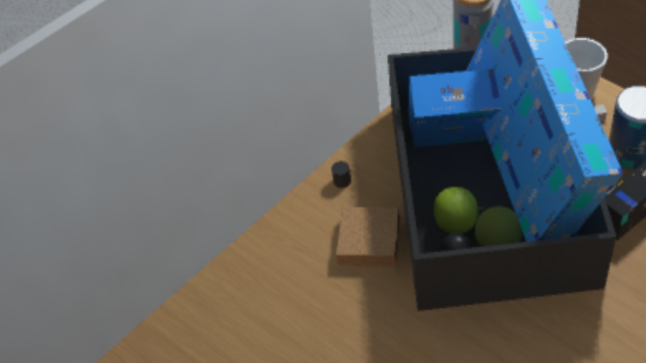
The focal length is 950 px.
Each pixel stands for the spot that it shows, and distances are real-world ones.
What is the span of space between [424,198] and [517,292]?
21.9cm

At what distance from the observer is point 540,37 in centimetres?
122.8

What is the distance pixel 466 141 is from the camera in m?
1.457

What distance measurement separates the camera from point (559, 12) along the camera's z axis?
2730 millimetres

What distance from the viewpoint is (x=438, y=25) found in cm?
274.0

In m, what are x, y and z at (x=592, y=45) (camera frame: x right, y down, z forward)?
(0.424, -0.217, 1.465)

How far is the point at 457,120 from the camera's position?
1.341m

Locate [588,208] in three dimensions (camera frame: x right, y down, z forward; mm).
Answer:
(340, 34, 1190)

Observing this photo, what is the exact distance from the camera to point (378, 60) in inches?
105.08

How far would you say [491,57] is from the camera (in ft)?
4.345

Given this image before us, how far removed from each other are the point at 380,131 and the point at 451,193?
0.224m

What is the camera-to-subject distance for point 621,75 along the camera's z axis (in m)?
1.986

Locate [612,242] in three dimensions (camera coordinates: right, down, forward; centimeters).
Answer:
(36.9, 7.9, 118.1)

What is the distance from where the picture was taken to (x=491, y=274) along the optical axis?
1220mm
